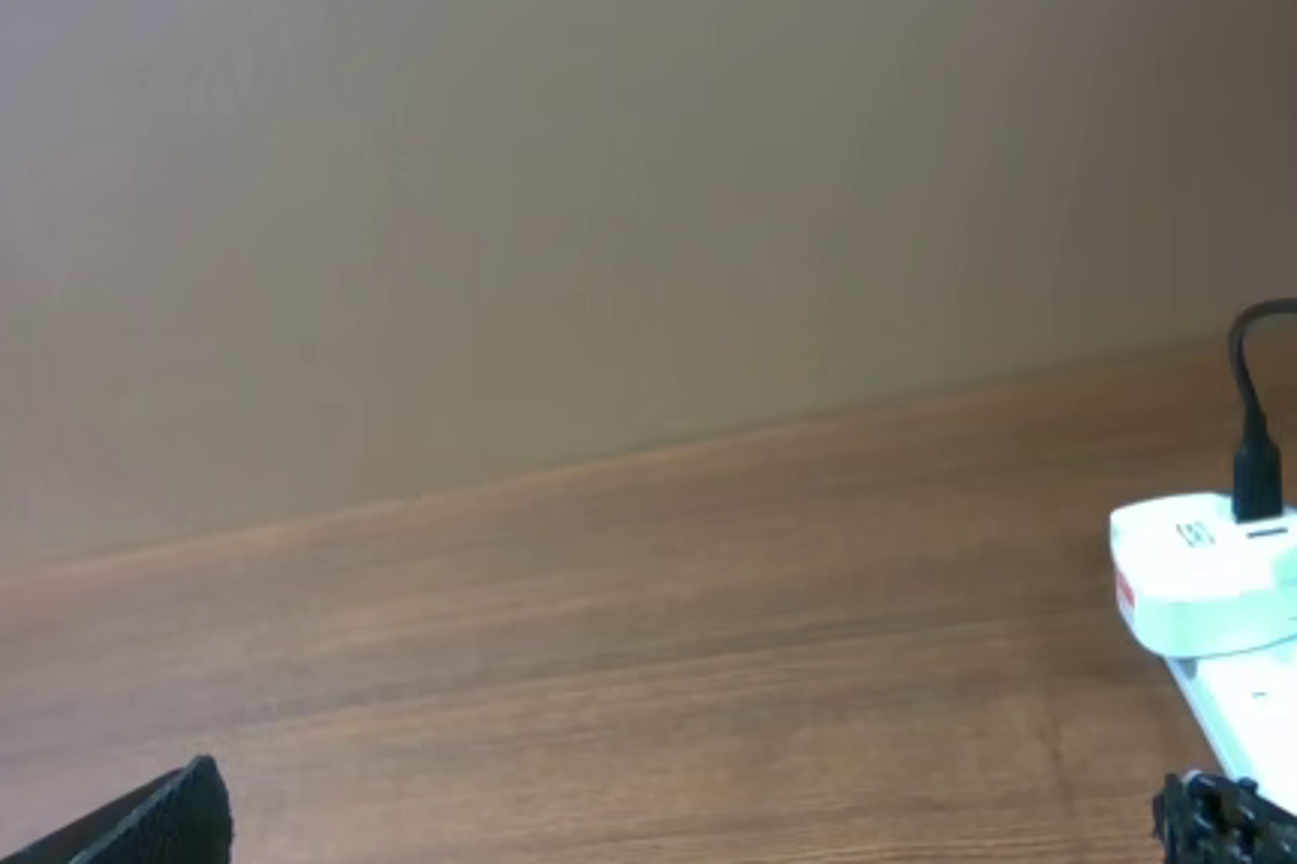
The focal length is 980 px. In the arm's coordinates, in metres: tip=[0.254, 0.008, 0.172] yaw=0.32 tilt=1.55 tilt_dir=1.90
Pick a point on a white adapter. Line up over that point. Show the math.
White adapter: pixel (1235, 585)
Spot straight below the gripper: below the image
Error right in the image ≈ 0.143 m
Error up in the image ≈ 0.195 m
Image right, in the arm's axes = (cos(yaw), sin(yaw)) = (cos(0.32), sin(0.32)) = (0.949, 0.315)
Image up, in the arm's axes = (-sin(yaw), cos(yaw)) = (-0.315, 0.949)
Move = error right × image right + error up × image up = 0.143 × (0.949, 0.315) + 0.195 × (-0.315, 0.949) = (0.074, 0.230) m
New position = tip + move = (0.254, 0.008) + (0.074, 0.230) = (0.328, 0.238) m
Distance to move = √(0.074² + 0.230²) = 0.242 m
Already lined up (within 0.02 m)? 0.242 ≥ 0.02, so no
